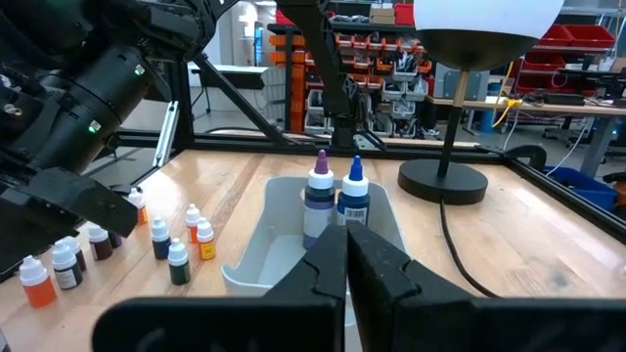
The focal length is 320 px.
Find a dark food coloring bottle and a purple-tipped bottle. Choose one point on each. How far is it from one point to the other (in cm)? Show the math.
Dark food coloring bottle: at (177, 257), depth ≈ 31.1 cm
Purple-tipped bottle: at (320, 187), depth ≈ 33.9 cm
Gap across the image ≈ 15.6 cm
Depth gap = 33.9 - 31.1 = 2.8 cm
Straight-line distance = √(gap across the image² + depth gap²) = √(15.6² + 2.8²) = 15.8 cm
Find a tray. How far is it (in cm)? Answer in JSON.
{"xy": [275, 250], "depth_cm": 37.0}
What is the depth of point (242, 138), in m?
0.747
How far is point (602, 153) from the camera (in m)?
2.514
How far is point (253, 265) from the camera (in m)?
0.310
